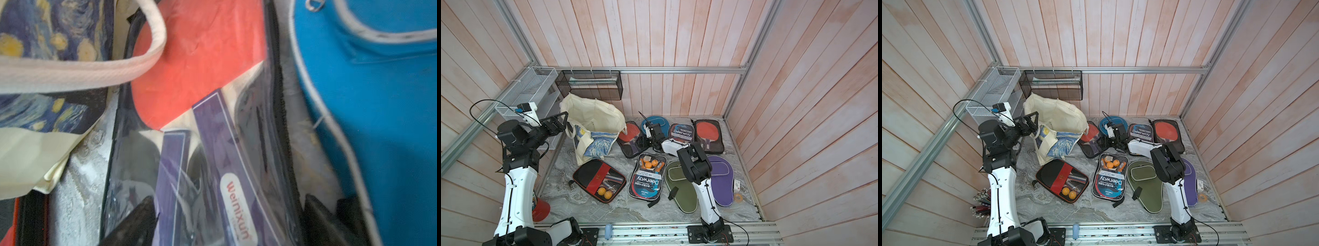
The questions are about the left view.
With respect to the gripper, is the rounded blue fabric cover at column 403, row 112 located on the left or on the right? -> right
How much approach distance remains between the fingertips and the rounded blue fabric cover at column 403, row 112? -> 9 millimeters
